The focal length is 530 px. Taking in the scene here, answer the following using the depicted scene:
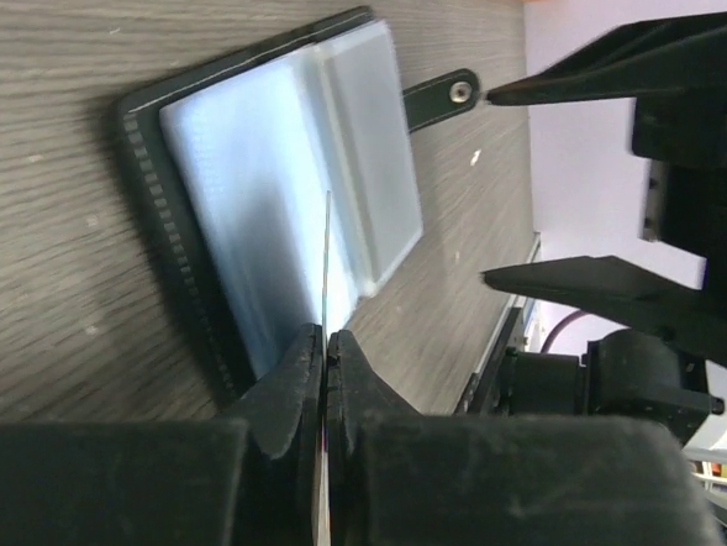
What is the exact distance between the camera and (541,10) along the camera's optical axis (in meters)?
0.629

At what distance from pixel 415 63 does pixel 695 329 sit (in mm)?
183

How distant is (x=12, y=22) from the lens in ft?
0.302

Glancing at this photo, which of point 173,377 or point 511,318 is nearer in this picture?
point 173,377

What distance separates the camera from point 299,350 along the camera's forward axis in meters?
0.122

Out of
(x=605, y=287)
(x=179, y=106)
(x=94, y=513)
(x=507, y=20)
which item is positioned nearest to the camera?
(x=94, y=513)

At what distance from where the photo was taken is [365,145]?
199 millimetres

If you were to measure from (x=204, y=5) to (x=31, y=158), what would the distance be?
0.222ft

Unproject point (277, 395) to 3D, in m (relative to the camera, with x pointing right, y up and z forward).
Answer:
(-0.015, -0.022, 0.093)

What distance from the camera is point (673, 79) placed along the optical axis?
20.1cm

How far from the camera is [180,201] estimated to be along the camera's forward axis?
12.0 cm

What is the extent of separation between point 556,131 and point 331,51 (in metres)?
0.552

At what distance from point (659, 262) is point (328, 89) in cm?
64.5

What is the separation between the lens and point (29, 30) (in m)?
0.095

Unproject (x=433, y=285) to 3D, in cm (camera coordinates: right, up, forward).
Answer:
(4.1, -0.8, 31.7)

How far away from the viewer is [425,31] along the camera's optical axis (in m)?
0.299

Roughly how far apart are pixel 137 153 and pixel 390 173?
0.126 meters

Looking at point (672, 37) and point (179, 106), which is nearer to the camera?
point (179, 106)

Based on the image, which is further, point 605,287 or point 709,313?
point 605,287

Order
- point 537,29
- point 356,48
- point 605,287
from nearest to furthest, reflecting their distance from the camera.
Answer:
point 356,48 → point 605,287 → point 537,29

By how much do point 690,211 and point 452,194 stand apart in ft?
0.444

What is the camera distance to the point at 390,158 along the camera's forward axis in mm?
219

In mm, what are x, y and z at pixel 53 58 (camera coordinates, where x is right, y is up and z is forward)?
(-60, 42, 99)
